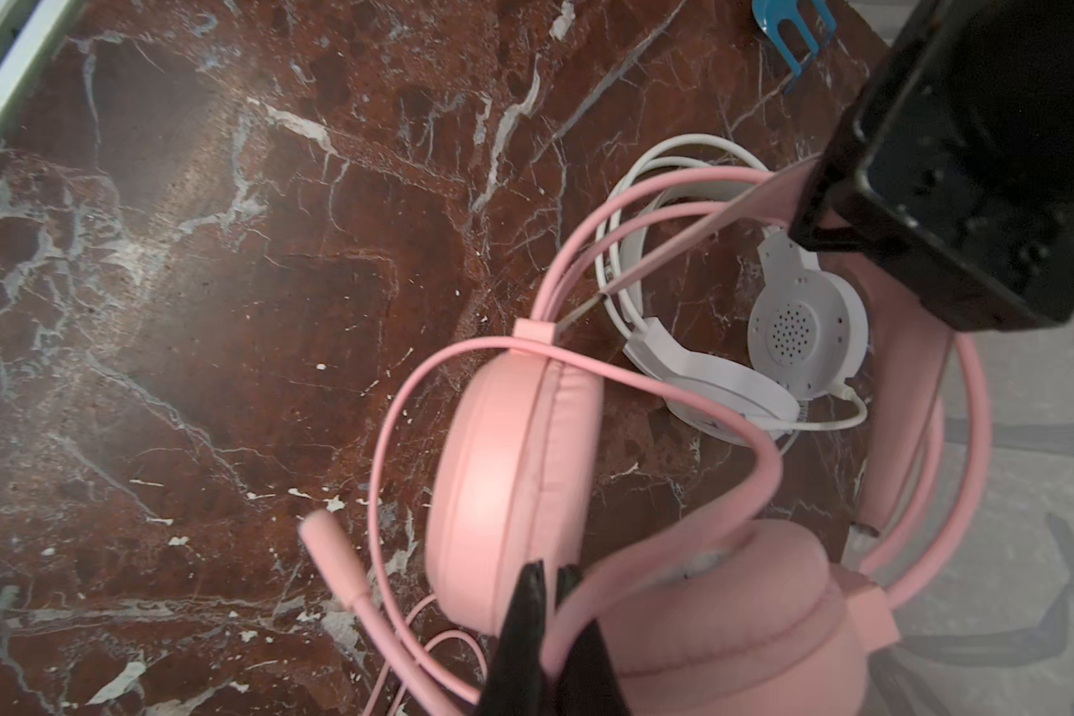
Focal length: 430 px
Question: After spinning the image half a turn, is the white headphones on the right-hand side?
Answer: No.

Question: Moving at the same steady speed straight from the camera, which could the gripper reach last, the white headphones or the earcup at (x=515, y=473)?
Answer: The white headphones.

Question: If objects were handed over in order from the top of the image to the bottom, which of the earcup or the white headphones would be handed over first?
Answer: The white headphones.

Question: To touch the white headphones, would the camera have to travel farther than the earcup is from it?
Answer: Yes.

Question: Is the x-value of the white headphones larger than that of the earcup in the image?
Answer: Yes.

